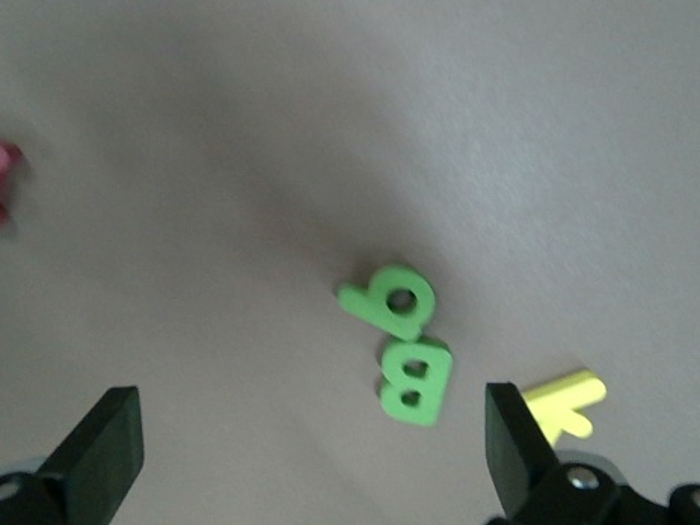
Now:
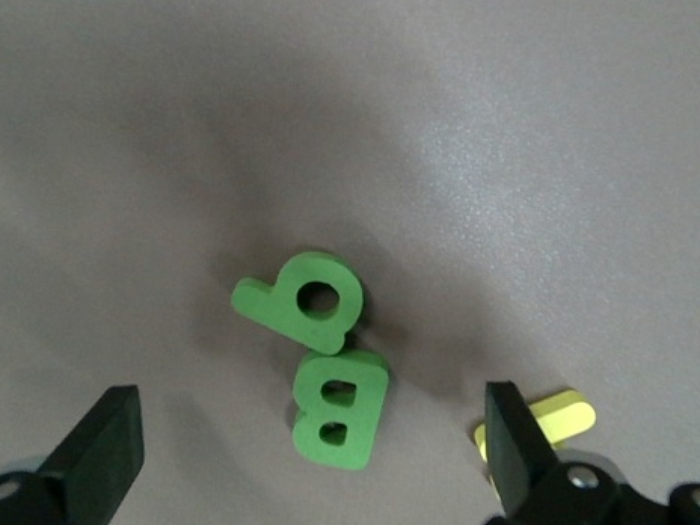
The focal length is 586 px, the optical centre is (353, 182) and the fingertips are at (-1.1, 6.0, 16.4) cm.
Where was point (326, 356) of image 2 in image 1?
[407, 342]
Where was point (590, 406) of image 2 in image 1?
[601, 382]
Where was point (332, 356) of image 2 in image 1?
[411, 342]
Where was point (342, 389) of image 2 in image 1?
[418, 367]
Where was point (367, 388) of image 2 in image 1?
[436, 366]
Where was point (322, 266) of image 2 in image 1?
[405, 277]
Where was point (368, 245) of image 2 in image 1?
[437, 260]
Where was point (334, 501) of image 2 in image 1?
[409, 449]
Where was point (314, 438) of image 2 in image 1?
[396, 401]
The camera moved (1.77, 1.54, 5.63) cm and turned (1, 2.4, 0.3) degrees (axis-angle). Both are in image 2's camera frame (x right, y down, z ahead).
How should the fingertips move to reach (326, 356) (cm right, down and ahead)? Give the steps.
In image 1: (407, 342)
Lens distortion: small
Without the rotation = (407, 342) rotated by (-1, -2.4, -0.3) degrees = (383, 352)
Disparity in x = 383 - 326 = 57 px
Pixels from centre = 383 - 353 = 30 px
Depth = (focal length * move right - pixels from centre * move ahead) / disparity = (586 * 1.77 - 30 * 5.63) / 57 = (1037.22 - 168.9) / 57 = 868.32 / 57 = 15.2 cm
Right of the camera = (x - centre x) * depth / focal length = (326 - 353) * 15.2 / 586 = -0.7 cm
Down from the camera = (y - centre y) * depth / focal length = (356 - 182) * 15.2 / 586 = 4.5 cm
From the fingertips = (right, down, depth) - fingertips = (-0.7, 4.5, 15.2) - (-1.1, 6.0, 16.4) = (0.4, -1.5, -1.2) cm
Is that point where the fingertips would close? maybe
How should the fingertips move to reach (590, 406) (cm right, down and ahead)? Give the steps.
In image 1: (601, 382)
Lens distortion: small
Without the rotation = (601, 382) rotated by (-1, -2.4, -0.3) degrees = (575, 389)
Disparity in y = 389 - 406 = -17 px
Pixels from centre = 389 - 182 = 207 px
Depth = (focal length * move down - pixels from centre * move ahead) / disparity = (586 * 1.54 - 207 * 5.63) / (-17) = (902.44 - 1165.41) / (-17) = -262.97 / (-17) = 15.5 cm
Right of the camera = (x - centre x) * depth / focal length = (590 - 353) * 15.5 / 586 = 6.3 cm
Down from the camera = (y - centre y) * depth / focal length = (406 - 182) * 15.5 / 586 = 5.9 cm
From the fingertips = (right, down, depth) - fingertips = (6.3, 5.9, 15.5) - (-1.1, 6.0, 16.4) = (7.4, -0.1, -0.9) cm
Is that point where the fingertips would close? no
